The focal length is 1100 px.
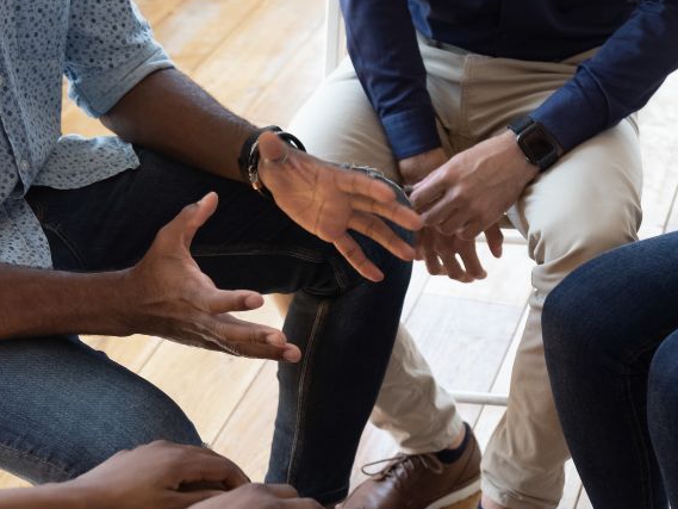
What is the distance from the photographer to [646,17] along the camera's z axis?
1.47m

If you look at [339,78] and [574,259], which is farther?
[339,78]

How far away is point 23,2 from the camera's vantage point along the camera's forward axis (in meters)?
1.30

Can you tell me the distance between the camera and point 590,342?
122 cm

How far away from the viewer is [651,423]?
3.77 feet

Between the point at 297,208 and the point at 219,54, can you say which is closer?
the point at 297,208

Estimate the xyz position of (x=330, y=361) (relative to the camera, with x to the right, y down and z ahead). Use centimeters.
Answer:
(-1, 13, 137)

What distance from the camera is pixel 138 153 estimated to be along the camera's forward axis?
4.64ft

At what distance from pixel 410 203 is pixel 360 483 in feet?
1.63

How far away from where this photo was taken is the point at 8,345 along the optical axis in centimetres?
118

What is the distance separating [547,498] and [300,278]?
1.58 ft

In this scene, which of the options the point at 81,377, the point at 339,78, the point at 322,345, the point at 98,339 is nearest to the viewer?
the point at 81,377

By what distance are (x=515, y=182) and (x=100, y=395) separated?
1.95 feet

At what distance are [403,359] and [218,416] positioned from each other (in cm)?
40

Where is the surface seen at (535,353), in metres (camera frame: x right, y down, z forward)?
(0.25, 0.13, 1.41)

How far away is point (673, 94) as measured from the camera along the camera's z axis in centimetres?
280

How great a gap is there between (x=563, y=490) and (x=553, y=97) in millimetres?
562

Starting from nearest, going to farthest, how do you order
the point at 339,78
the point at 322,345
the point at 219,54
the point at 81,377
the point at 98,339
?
the point at 81,377 < the point at 322,345 < the point at 339,78 < the point at 98,339 < the point at 219,54

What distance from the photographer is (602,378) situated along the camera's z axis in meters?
1.24

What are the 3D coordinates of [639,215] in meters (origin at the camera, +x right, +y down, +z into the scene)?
(0.39, -0.05, 1.41)

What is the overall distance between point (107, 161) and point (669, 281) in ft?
2.29

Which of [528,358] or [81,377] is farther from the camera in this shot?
[528,358]

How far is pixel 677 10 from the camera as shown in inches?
58.0
